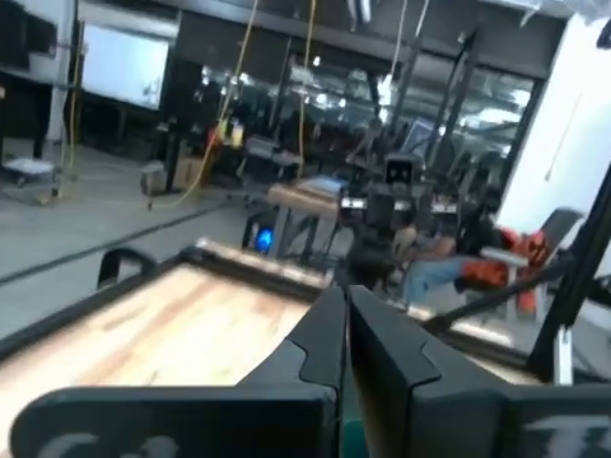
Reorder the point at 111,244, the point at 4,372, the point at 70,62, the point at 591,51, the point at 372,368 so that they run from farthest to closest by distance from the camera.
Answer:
the point at 591,51 → the point at 70,62 → the point at 111,244 → the point at 4,372 → the point at 372,368

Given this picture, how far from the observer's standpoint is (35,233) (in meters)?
2.983

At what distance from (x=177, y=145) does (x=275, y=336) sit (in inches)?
182.41

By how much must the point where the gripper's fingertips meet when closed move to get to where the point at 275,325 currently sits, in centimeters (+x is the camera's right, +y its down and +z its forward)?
(-6.2, 14.6, 60.1)

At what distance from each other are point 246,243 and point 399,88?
306.2 cm

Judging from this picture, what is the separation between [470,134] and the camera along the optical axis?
195.82 inches

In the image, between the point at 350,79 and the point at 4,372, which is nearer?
the point at 4,372

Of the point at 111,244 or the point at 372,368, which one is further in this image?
the point at 111,244

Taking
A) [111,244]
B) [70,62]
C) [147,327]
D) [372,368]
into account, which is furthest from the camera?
[70,62]

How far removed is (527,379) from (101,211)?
12.757 feet

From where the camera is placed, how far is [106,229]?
3.443 meters

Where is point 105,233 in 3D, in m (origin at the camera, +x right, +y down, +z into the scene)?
(-1.628, 0.037, 3.340)

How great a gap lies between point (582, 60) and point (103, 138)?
222.20 inches

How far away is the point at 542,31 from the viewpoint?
452.5 cm

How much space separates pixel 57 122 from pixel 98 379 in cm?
443.8

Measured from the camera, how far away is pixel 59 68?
377.8 cm

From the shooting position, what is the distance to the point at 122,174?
5260 mm

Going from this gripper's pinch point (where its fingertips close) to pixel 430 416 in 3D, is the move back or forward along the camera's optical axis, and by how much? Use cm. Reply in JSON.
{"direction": "back", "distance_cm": 5.7}

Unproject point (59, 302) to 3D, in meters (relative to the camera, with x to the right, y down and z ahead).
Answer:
(-1.334, 0.397, 2.218)

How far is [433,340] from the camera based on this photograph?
0.241 feet

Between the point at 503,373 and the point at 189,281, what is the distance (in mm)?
613

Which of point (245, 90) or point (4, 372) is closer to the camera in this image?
point (4, 372)

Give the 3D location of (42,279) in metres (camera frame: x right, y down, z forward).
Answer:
(-1.537, 0.294, 2.394)

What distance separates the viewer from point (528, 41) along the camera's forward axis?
459.3 centimetres

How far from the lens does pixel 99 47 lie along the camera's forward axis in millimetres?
4710

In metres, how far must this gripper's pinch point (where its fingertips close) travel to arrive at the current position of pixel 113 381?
0.462

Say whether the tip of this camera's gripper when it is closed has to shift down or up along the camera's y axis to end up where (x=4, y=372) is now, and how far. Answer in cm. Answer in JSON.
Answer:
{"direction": "down", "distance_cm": 13.5}
